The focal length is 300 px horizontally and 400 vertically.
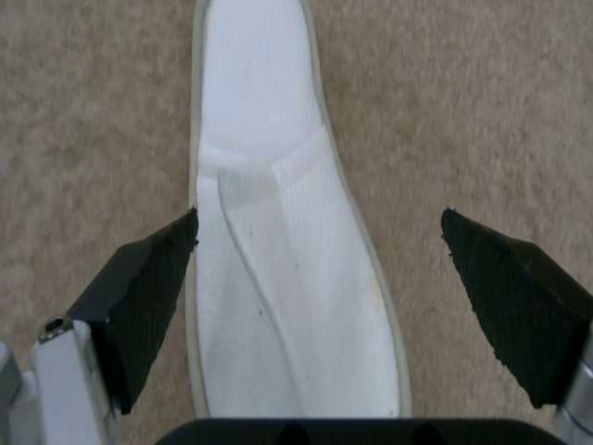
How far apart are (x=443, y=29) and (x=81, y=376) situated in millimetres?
282

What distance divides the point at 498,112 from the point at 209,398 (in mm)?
249

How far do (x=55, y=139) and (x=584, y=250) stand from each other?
0.349m

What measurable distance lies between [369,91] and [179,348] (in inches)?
6.96

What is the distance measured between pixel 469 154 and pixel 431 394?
0.127 m

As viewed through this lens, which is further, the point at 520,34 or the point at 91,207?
the point at 520,34

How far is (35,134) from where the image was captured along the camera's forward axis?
0.179m

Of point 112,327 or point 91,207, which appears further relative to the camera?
point 91,207

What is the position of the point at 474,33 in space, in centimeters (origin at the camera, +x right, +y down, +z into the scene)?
(14.9, -11.8, 24.4)

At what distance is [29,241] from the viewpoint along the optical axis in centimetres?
16.3

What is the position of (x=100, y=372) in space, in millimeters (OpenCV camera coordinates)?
(-46, 27, 70)

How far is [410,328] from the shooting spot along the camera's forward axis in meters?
0.174

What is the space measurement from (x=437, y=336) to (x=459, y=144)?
106 millimetres

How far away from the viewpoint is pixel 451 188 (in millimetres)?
202

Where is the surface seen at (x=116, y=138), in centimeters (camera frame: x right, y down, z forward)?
(-11.1, -3.9, 18.4)

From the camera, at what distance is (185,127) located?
191 mm

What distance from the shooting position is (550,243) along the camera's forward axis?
0.200 metres

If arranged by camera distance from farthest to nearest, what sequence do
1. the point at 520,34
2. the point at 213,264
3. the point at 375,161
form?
the point at 520,34
the point at 375,161
the point at 213,264

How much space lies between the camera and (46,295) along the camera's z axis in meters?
0.157

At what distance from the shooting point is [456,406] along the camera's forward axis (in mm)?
166

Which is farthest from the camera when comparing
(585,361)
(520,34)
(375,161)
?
(520,34)

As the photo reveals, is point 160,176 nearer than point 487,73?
Yes

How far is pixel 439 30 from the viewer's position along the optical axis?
0.786 ft
